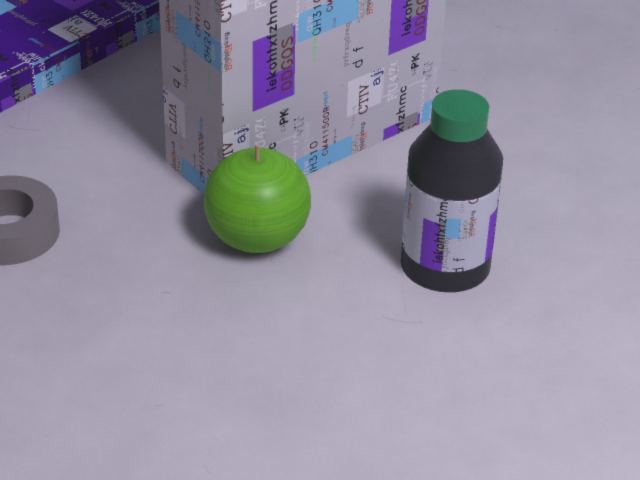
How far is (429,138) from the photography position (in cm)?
85.1

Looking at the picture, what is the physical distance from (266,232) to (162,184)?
0.347ft

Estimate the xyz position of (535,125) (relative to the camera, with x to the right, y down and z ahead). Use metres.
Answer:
(0.136, -0.072, 1.020)

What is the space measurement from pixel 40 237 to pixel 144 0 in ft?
0.804

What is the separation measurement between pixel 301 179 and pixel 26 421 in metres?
0.204

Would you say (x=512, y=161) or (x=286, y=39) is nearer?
(x=286, y=39)

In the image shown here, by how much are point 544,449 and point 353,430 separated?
0.313ft

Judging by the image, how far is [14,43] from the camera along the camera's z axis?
103.8cm

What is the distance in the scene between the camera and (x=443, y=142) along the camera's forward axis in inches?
33.23

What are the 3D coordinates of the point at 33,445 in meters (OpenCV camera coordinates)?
(-0.141, 0.101, 0.795)

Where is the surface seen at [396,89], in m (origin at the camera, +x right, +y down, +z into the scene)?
(0.047, -0.092, 0.984)

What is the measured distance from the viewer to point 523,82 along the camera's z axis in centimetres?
105.8

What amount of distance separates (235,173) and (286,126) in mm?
66

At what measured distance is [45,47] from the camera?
103.5 cm

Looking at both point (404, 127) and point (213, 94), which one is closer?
point (213, 94)

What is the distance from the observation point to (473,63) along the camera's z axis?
107.4 centimetres

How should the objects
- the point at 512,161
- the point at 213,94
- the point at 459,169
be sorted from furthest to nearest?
1. the point at 512,161
2. the point at 213,94
3. the point at 459,169

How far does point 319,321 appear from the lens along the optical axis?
0.871 metres

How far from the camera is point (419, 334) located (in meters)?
0.865

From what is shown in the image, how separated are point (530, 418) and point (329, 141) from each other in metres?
0.236

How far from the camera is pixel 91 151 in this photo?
98.7cm

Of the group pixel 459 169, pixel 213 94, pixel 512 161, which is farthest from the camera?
pixel 512 161

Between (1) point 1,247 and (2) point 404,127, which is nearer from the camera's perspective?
(1) point 1,247
